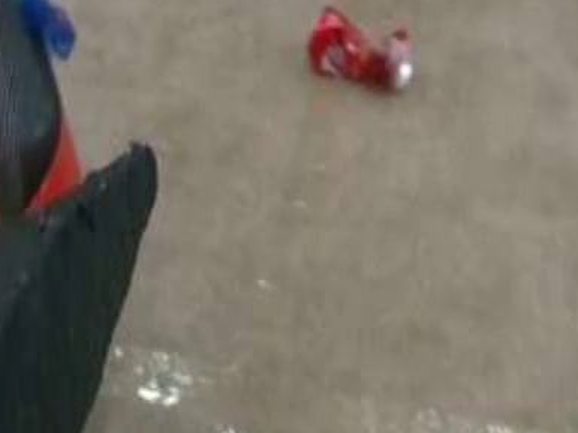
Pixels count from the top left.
Q: depth from camera for pixel 482,162
A rough figure will do.
A: ~78 cm
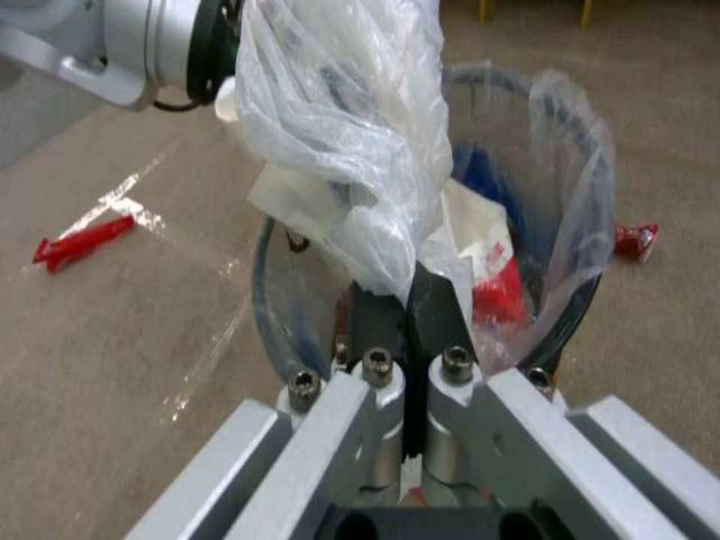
Q: depth from camera for pixel 106,36
A rough figure will do.
A: ~26 cm
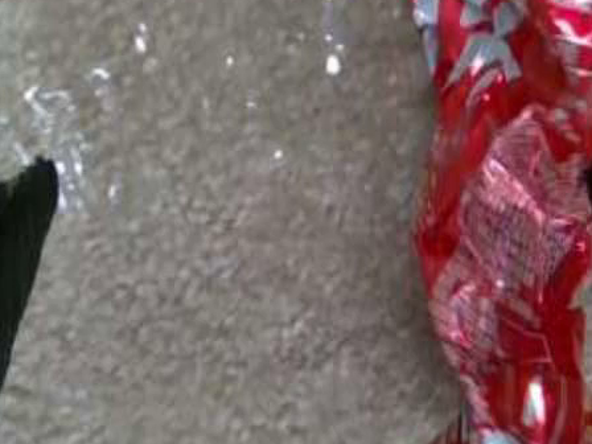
Q: depth from camera for pixel 157,52
A rough figure will do.
A: ~13 cm
